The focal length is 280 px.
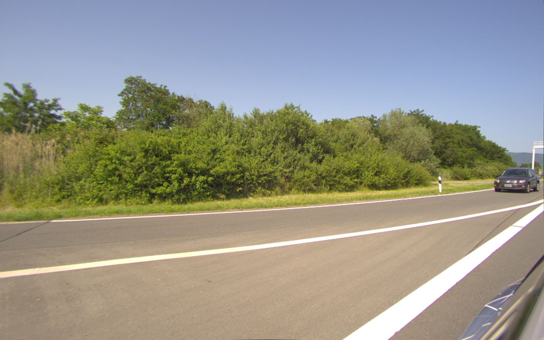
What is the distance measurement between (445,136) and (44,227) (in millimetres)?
62660

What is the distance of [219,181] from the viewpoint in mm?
15036

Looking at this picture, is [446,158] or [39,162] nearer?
[39,162]

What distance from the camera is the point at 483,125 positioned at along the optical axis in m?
65.8

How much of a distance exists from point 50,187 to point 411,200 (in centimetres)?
1728

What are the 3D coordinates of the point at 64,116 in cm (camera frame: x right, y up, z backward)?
(-1845, 436, -2540)

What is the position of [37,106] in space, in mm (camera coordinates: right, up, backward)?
(-22318, 5637, -27189)

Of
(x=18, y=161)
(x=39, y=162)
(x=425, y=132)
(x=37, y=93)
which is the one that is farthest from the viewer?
(x=425, y=132)

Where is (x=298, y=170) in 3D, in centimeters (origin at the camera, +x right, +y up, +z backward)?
(204, -25, -1919)

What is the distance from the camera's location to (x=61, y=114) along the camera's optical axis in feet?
83.8

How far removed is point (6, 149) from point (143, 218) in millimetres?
13021

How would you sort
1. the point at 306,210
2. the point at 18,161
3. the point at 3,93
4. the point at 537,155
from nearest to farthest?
the point at 306,210 < the point at 18,161 < the point at 3,93 < the point at 537,155

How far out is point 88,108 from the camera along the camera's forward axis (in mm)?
27372

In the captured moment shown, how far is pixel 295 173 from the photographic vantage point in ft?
62.3

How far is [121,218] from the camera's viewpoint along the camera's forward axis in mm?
8812

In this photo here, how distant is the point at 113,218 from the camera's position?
29.2ft

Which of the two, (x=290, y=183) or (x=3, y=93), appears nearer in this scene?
(x=290, y=183)

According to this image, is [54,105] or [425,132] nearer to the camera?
[54,105]

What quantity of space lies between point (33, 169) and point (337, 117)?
56.3 metres

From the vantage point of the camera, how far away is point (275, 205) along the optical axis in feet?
39.7

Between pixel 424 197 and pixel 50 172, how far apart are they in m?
19.8

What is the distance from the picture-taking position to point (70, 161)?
15.6m

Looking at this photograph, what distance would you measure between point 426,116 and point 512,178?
4209 centimetres
